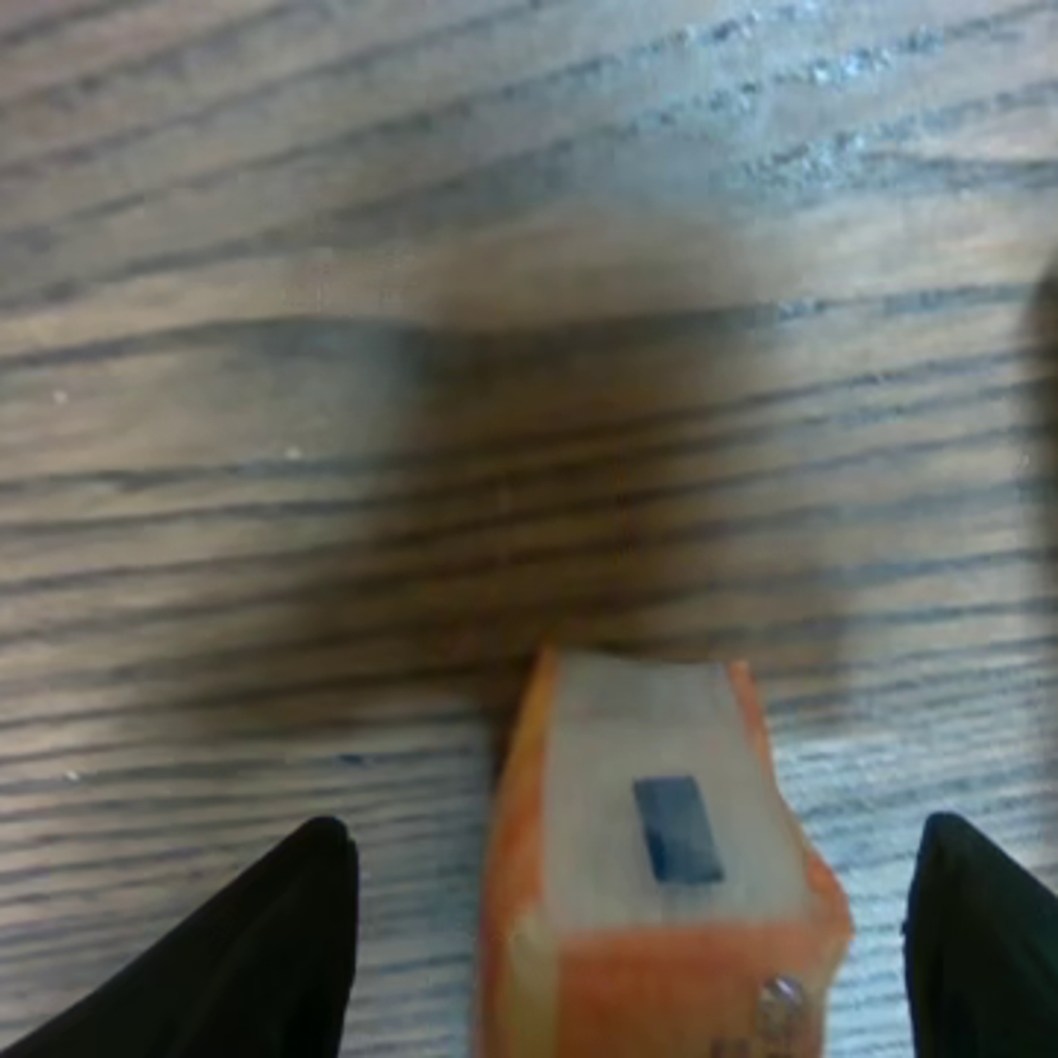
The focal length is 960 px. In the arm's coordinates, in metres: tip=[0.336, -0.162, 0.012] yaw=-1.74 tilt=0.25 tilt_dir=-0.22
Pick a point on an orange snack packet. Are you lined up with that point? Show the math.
Orange snack packet: at (668, 927)
Spot straight below the gripper: (607, 779)
Offset right in the image ≈ 0.004 m
Offset up in the image ≈ 0.014 m (measured parallel to the ground, though from here the point appears below the landing spot)
Image right, in the arm's axes = (cos(yaw), sin(yaw)) = (cos(-1.74), sin(-1.74)) = (-0.168, -0.986)
Image up, in the arm's axes = (-sin(yaw), cos(yaw)) = (0.986, -0.168)
Move = offset right * image right + offset up * image up = 0.004 * (-0.168, -0.986) + 0.014 * (0.986, -0.168) = (0.013, -0.006) m
Goal = tip + move = (0.336, -0.162) + (0.013, -0.006) = (0.349, -0.168) m
Length of the move = sqrt(0.013^2 + (-0.006)^2) = 0.014 m
Lined up (within 0.02 m)? 0.014 < 0.02, so yes
